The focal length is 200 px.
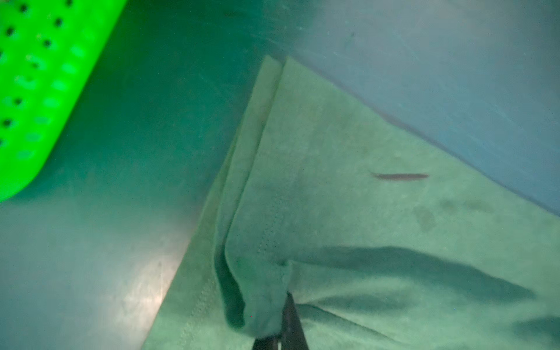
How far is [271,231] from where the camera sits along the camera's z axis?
0.358ft

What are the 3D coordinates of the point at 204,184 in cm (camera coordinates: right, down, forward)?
(-3.9, 0.1, 10.7)

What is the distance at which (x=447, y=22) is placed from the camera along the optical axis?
12.0 cm

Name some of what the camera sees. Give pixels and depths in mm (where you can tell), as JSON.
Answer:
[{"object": "bright green basket", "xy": [36, 90]}, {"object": "green t-shirt", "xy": [348, 197], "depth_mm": 114}]

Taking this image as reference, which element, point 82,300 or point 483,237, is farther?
point 483,237

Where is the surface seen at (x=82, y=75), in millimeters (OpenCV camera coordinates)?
(-88, -46, 89)

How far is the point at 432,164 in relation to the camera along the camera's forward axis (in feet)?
0.392

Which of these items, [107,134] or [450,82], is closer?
[107,134]

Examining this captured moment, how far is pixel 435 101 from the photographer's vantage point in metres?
0.121

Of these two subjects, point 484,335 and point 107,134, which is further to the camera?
point 484,335

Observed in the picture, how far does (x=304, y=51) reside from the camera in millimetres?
110

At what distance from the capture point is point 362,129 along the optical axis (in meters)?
0.113

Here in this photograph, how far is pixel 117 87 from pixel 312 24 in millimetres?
109

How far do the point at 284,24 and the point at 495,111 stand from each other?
143 mm

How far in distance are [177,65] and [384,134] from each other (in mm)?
120

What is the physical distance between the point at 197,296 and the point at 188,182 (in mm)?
58

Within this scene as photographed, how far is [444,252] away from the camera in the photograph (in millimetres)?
122

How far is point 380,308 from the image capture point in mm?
114
